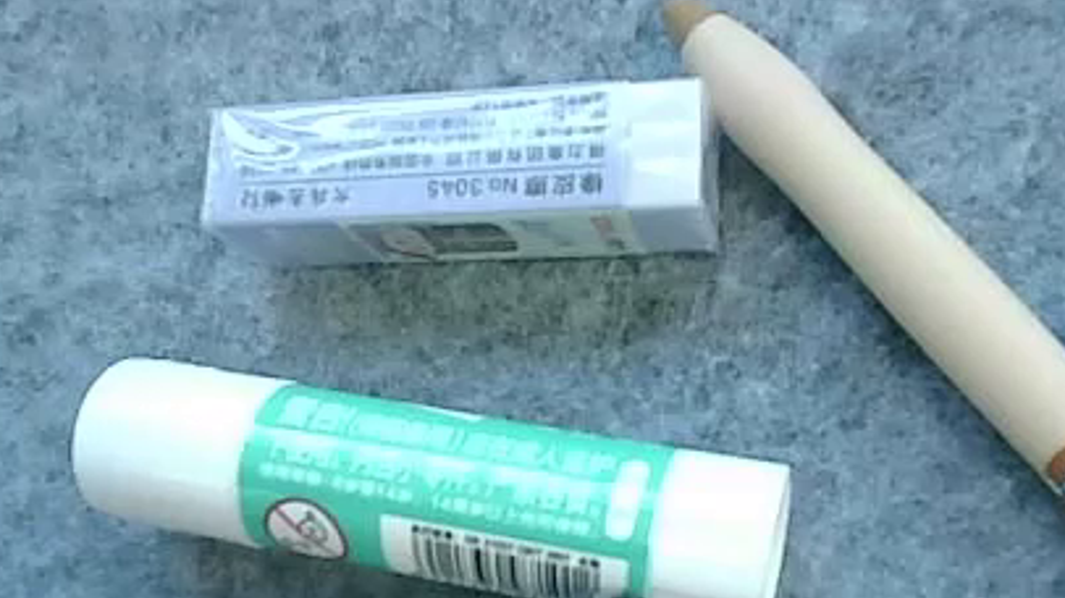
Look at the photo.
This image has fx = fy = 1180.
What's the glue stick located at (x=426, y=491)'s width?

1.9 cm.

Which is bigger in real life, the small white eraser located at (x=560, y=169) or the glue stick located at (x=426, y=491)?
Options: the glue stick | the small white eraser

the glue stick

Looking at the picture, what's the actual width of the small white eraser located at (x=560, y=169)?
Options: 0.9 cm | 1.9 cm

1.9 cm

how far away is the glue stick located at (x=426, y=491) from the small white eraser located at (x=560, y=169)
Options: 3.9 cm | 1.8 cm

3.9 cm

